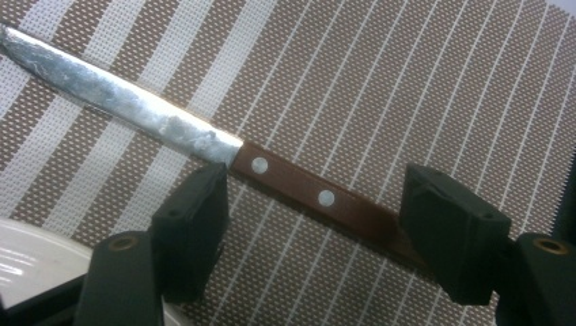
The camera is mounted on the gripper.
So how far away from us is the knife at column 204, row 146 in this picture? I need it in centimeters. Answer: 11.8 cm
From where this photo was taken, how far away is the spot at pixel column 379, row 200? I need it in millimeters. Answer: 124 mm
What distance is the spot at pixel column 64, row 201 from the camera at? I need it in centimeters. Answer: 11.1 cm
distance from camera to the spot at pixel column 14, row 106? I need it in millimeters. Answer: 115 mm
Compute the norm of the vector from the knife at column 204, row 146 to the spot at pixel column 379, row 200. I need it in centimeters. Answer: 7.6 cm
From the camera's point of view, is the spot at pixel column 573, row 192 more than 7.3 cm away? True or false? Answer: true
